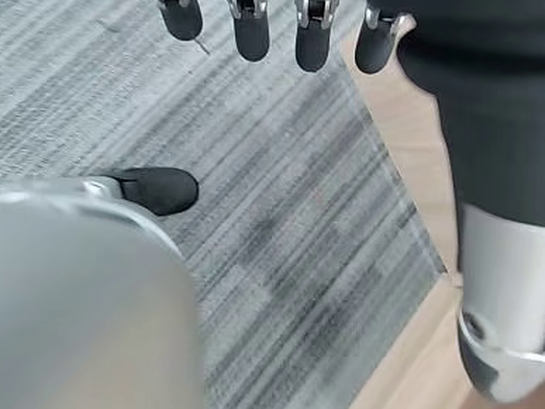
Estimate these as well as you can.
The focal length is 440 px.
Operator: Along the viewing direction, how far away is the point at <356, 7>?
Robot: ~25.6 in
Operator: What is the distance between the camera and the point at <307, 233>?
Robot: ~25.3 in
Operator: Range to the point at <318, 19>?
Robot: ~6.6 in
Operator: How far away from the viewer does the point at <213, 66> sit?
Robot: ~23.3 in
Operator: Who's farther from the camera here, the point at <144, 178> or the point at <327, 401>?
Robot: the point at <327, 401>
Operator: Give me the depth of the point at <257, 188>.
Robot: ~24.3 in
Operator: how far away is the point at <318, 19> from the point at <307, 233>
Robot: ~19.4 in
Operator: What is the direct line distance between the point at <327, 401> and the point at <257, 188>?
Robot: ~12.9 in
